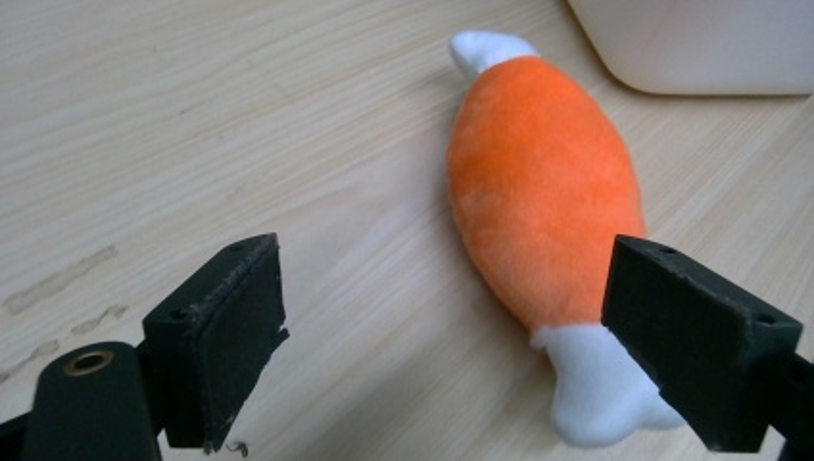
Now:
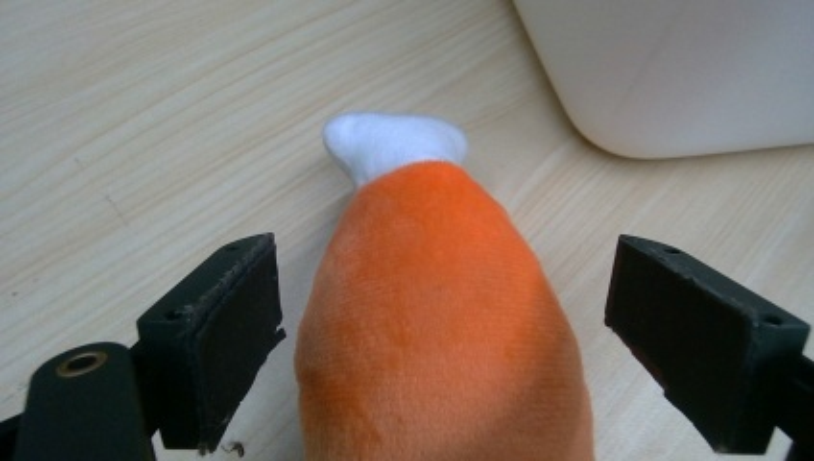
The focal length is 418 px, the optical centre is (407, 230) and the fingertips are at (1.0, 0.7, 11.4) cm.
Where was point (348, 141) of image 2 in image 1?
[471, 45]
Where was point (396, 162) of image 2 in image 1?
[507, 56]
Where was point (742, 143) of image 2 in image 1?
[726, 86]
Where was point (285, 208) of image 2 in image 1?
[406, 103]
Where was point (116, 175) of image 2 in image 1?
[279, 72]
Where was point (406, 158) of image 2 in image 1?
[513, 55]
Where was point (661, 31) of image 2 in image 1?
out of view
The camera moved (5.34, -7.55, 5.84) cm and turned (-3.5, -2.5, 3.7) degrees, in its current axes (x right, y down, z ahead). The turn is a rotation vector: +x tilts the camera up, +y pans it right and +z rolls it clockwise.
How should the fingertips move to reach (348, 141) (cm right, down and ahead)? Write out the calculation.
In image 1: (471, 45)
Lens distortion: small
Corrected for the turn = (471, 45) rotated by (3.5, 2.5, -3.7) degrees = (479, 8)
Parallax in y = 8 − 141 = -133 px
Pixels from centre = 8 − 230 = -222 px
Depth = (focal length × move down − pixels from centre × move ahead) ÷ parallax = (418 × (-7.55) − (-222) × 5.84) ÷ (-133) = (-3155.9 − (-1296.48)) ÷ (-133) = -1859.42 ÷ (-133) = 14.0 cm
Right of the camera = (x − centre x) × depth ÷ focal length = (348 − 407) × 14.0 ÷ 418 = -2.0 cm
Down from the camera = (y − centre y) × depth ÷ focal length = (141 − 230) × 14.0 ÷ 418 = -3.0 cm
Offset = (right, down, depth) − fingertips = (-2.0, -3.0, 14.0) − (1.0, 0.7, 11.4) = (-3.0, -3.7, 2.6) cm
Would closing now pinch that exact spot? no
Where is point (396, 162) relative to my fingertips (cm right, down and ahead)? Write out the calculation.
In image 1: (507, 56)
Lens distortion: small
Corrected for the turn = (507, 56) rotated by (3.5, 2.5, -3.7) degrees = (517, 16)
Parallax in y = 16 − 162 = -146 px
Pixels from centre = 16 − 230 = -214 px
Depth = (focal length × move down − pixels from centre × move ahead) ÷ parallax = (418 × (-7.55) − (-214) × 5.84) ÷ (-146) = (-3155.9 − (-1249.76)) ÷ (-146) = -1906.14 ÷ (-146) = 13.1 cm
Right of the camera = (x − centre x) × depth ÷ focal length = (396 − 407) × 13.1 ÷ 418 = -0.3 cm
Down from the camera = (y − centre y) × depth ÷ focal length = (162 − 230) × 13.1 ÷ 418 = -2.1 cm
Offset = (right, down, depth) − fingertips = (-0.3, -2.1, 13.1) − (1.0, 0.7, 11.4) = (-1.3, -2.8, 1.7) cm
Would closing now pinch that exact spot? no
